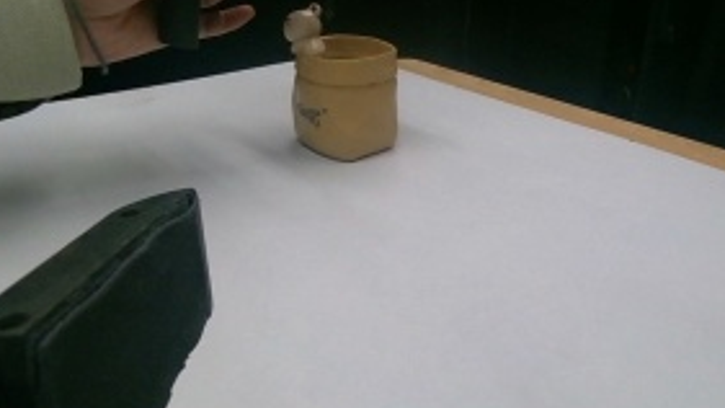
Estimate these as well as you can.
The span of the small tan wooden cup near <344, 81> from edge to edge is 76 mm.
